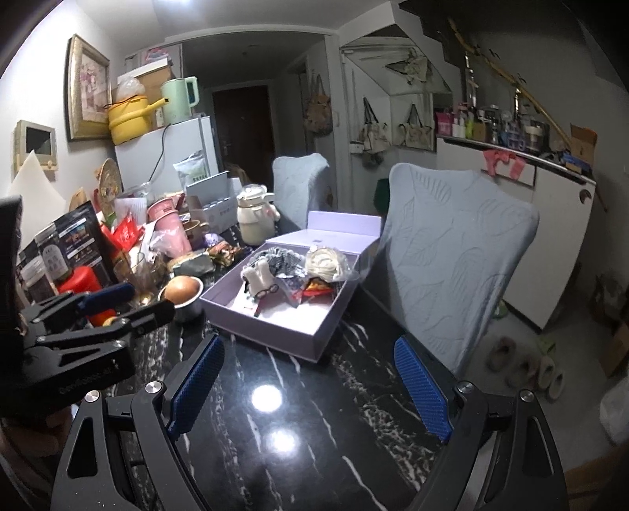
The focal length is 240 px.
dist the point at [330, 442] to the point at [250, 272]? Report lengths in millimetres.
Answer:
About 291 mm.
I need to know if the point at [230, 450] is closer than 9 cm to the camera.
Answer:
No.
